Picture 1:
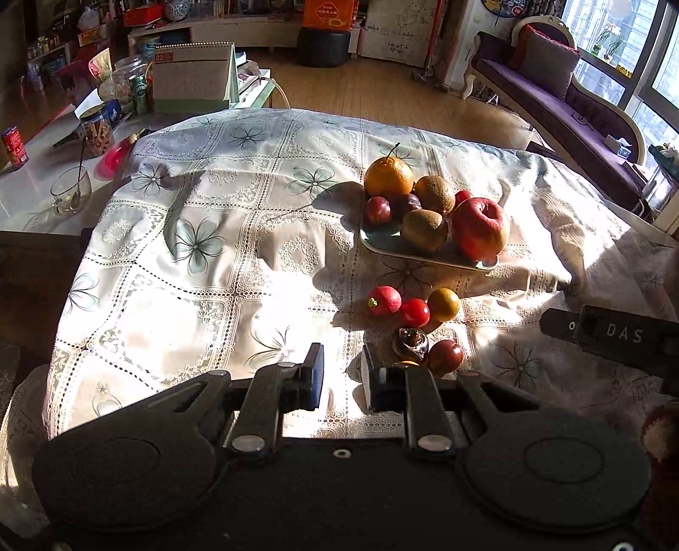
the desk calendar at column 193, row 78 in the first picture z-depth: 65 cm.
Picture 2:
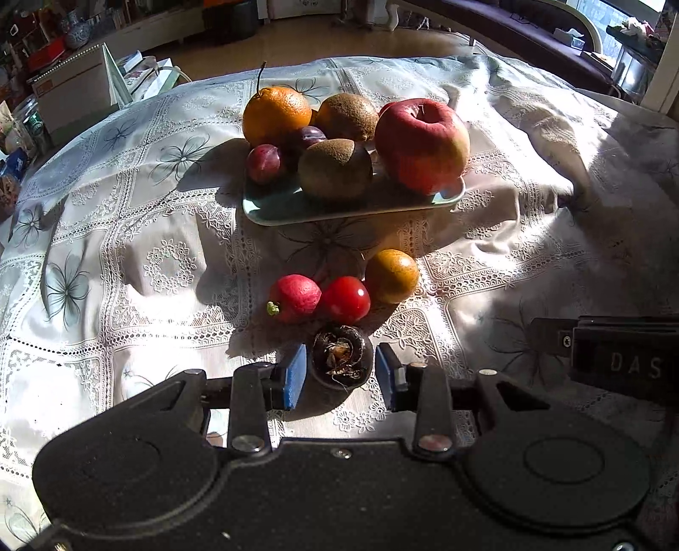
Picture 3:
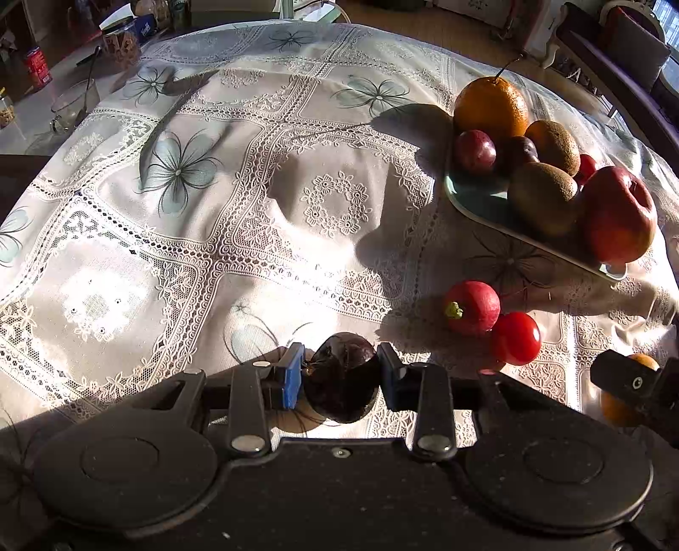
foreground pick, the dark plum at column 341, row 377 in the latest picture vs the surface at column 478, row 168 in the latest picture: The dark plum at column 341, row 377 in the latest picture.
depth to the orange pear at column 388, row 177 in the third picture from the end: 40 cm.
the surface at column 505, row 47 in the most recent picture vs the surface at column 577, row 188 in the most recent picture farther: The surface at column 505, row 47 in the most recent picture.
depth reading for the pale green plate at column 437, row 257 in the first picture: 38 cm.
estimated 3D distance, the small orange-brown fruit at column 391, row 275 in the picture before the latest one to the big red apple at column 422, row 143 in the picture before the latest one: 10 cm.
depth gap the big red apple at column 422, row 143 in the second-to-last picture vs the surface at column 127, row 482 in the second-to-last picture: 17 cm.
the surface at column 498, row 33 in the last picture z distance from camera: 158 cm.
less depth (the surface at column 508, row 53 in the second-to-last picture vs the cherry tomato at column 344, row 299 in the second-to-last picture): The cherry tomato at column 344, row 299 in the second-to-last picture.
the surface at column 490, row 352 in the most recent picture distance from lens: 19 cm.
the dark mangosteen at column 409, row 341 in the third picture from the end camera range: 31 cm.
